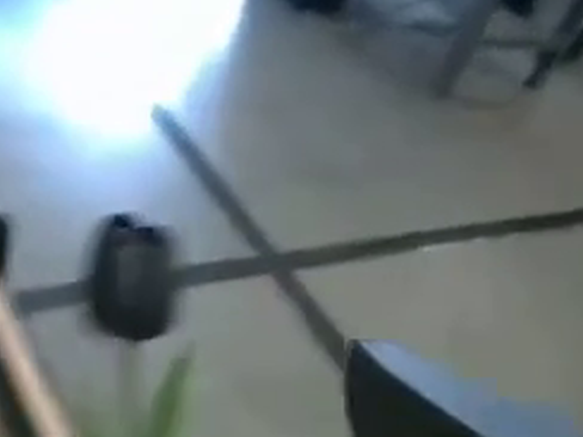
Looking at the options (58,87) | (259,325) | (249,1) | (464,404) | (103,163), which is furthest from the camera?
(249,1)

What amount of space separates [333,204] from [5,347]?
1.89m

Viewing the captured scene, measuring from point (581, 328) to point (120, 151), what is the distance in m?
1.36

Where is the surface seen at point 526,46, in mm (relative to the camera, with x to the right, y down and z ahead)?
(906, -686, 3429)

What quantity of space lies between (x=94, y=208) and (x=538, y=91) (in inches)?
85.99

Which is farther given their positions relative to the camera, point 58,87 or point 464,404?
point 58,87

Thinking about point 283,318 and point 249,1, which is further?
point 249,1

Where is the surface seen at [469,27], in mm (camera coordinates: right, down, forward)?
(630, -707, 3132)

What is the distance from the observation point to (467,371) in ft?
6.64

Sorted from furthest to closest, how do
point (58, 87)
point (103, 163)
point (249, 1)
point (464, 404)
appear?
point (249, 1) > point (58, 87) > point (103, 163) > point (464, 404)

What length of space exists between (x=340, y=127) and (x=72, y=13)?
105.0 cm

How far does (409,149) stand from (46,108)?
123.9 cm

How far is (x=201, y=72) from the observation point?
2.74 meters

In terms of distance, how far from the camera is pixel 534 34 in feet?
11.30

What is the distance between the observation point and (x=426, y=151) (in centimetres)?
282.2

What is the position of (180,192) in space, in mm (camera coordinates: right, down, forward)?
(-317, -75, 2180)

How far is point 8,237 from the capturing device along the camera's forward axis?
24.34 inches

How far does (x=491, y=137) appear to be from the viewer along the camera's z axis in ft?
10.03

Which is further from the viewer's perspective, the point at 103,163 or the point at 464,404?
the point at 103,163

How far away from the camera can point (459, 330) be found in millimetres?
2138

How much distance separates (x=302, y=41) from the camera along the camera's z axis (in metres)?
3.20

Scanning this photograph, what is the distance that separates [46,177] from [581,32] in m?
2.51

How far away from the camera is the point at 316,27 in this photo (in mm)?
3341
